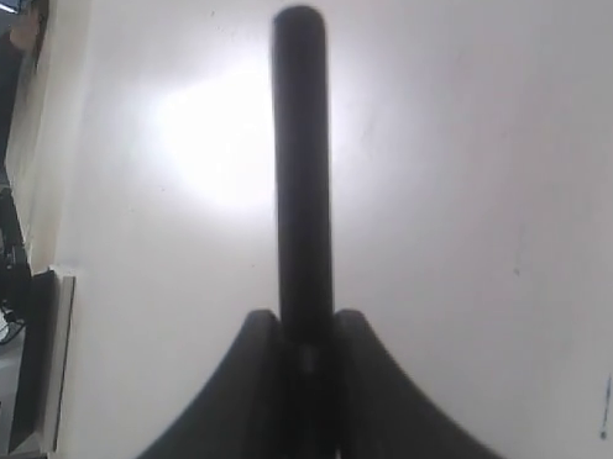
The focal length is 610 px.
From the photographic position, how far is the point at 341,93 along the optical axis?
10.33 inches

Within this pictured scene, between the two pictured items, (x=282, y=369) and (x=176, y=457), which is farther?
(x=282, y=369)

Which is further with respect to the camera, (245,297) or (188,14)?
(188,14)

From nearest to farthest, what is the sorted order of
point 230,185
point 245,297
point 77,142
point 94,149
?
point 245,297 < point 230,185 < point 94,149 < point 77,142

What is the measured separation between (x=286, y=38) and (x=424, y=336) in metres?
0.136

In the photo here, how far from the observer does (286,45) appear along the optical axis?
0.092 m

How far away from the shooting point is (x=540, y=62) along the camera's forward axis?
0.173 m

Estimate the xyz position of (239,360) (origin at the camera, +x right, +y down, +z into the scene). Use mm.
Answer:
(-11, 21, 98)

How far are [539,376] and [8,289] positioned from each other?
1.320 m

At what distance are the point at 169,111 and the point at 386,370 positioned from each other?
0.433 m

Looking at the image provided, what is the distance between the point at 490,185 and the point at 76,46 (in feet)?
3.264

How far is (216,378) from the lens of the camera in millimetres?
93

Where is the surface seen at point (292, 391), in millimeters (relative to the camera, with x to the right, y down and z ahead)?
(-2, 27, 104)

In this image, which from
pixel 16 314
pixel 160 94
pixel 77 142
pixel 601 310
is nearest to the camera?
pixel 601 310

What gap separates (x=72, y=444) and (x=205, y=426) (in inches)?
27.23

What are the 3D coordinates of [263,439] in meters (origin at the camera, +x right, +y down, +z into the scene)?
(-0.006, 0.028, 0.083)

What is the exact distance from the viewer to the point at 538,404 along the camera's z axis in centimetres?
16.5

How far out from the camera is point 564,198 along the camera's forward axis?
0.163 meters

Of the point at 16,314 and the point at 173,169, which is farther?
the point at 16,314

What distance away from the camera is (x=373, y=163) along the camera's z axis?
237 mm

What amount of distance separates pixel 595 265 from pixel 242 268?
0.694 feet

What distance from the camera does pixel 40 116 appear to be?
1.429 m

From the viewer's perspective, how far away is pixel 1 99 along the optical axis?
2201mm
